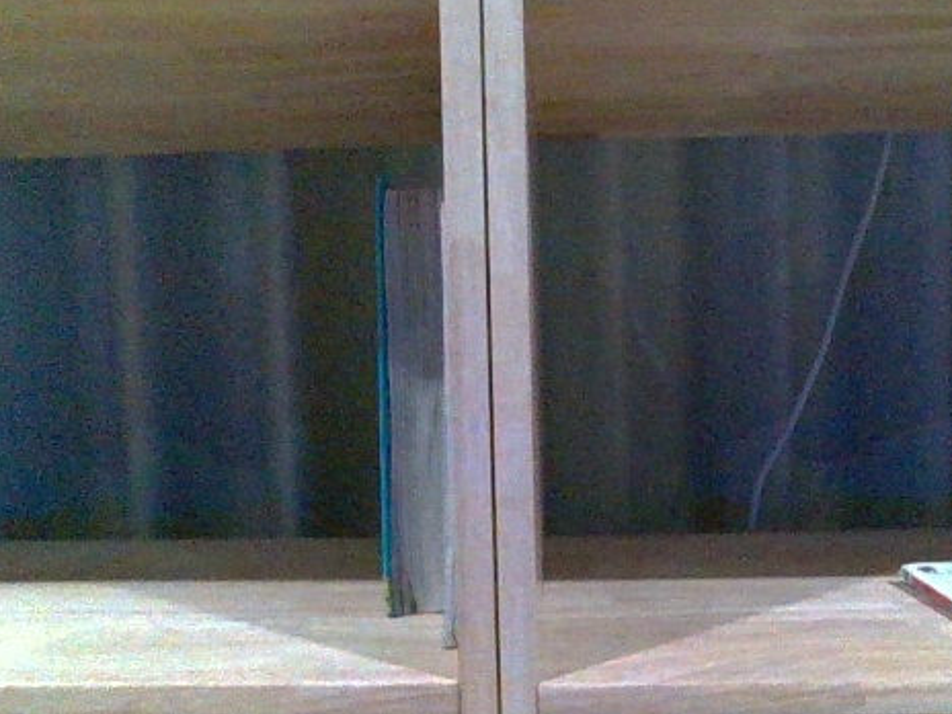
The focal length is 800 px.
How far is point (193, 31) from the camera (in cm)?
36.7
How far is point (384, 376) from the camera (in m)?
0.46
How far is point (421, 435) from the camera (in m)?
0.47
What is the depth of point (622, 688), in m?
0.39
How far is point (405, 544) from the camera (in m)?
0.47
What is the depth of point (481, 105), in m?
0.36
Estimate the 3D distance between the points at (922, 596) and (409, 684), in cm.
31.6
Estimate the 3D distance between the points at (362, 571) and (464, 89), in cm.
28.5
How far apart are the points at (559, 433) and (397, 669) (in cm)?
27.0
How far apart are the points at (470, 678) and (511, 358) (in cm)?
15.3
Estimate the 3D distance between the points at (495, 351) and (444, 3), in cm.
16.0
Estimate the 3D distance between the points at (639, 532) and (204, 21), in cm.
55.8
